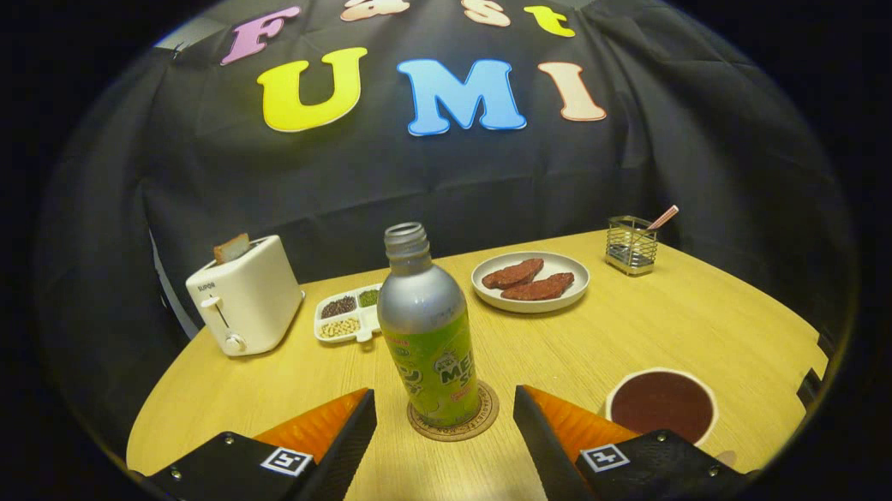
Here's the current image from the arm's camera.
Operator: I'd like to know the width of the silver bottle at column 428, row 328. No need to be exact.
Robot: Approximately 5 centimetres.
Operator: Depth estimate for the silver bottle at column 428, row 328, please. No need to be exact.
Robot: Approximately 16 centimetres.
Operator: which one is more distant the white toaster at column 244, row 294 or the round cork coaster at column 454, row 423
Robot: The white toaster.
